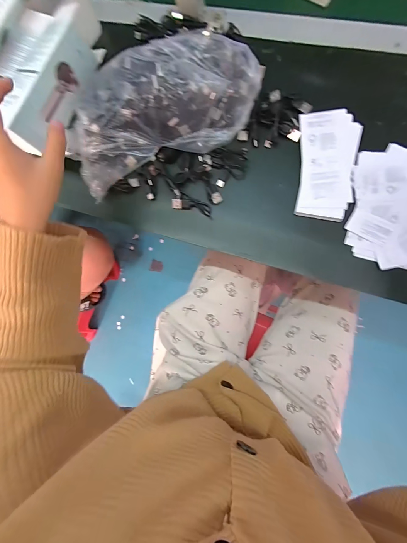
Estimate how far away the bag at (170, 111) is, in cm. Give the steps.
Endpoints: (74, 147), (260, 64)
Real size ~ 26.2 cm
Size in pixels = sqrt((260 - 74)**2 + (147 - 64)**2) = 204 px
Focal length ~ 260 px
Depth = focal length * real size / size in pixels = 260 * 26.2 / 204 = 33.4 cm
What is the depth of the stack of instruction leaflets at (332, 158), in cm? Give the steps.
Endpoints: (331, 110), (325, 220)
Real size ~ 13.9 cm
Size in pixels = sqrt((331 - 325)**2 + (220 - 110)**2) = 110 px
Depth = focal length * real size / size in pixels = 260 * 13.9 / 110 = 32.9 cm
